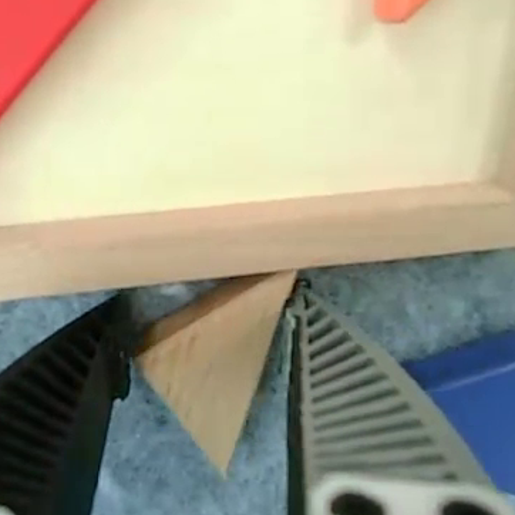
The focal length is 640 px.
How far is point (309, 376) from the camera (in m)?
0.099
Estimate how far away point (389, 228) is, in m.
0.108
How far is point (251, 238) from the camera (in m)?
0.105
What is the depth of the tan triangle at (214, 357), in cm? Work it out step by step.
Actual span ≈ 2.3 cm
Edge pixels: (145, 333), (260, 374)
Apparent span = √((260 − 145)² + (374 − 333)²) = 122 px
Depth = focal length × actual span ÷ apparent span = 640 × 2.3 ÷ 122 = 12.1 cm
